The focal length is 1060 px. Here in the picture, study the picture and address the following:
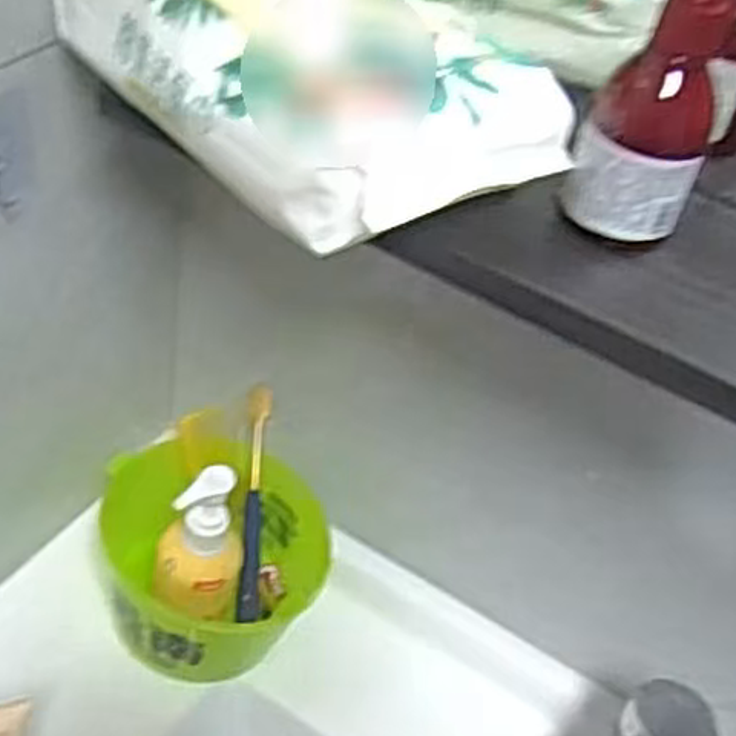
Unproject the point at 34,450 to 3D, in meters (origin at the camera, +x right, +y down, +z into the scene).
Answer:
(-0.215, 0.053, 0.665)

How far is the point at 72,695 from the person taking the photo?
2.061 feet

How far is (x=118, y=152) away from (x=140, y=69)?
15.8cm

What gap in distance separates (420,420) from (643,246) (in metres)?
0.290

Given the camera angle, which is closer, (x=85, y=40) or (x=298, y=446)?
(x=85, y=40)

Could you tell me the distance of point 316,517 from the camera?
68.9 cm

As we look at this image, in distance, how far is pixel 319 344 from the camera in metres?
0.721

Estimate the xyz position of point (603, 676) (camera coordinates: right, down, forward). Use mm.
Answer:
(147, 194, 671)

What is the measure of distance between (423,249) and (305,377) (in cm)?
32.6

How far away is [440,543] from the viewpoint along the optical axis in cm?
71.3

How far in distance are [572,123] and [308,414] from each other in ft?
1.175

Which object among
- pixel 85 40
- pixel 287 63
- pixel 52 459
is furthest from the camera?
pixel 52 459

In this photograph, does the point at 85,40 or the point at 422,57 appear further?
the point at 85,40

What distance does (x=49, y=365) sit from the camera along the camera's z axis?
63.6 centimetres

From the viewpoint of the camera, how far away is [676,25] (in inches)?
15.50

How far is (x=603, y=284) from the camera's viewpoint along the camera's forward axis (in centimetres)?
41.9

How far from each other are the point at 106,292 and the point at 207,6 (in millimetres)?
273

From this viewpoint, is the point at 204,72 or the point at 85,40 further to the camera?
the point at 85,40

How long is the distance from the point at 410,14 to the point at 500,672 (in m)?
0.434

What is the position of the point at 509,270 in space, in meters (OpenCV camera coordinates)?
(0.054, -0.037, 0.416)

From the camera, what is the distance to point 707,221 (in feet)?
1.504

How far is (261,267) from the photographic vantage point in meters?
0.707

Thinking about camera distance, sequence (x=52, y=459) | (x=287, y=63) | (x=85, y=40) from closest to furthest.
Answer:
(x=287, y=63), (x=85, y=40), (x=52, y=459)
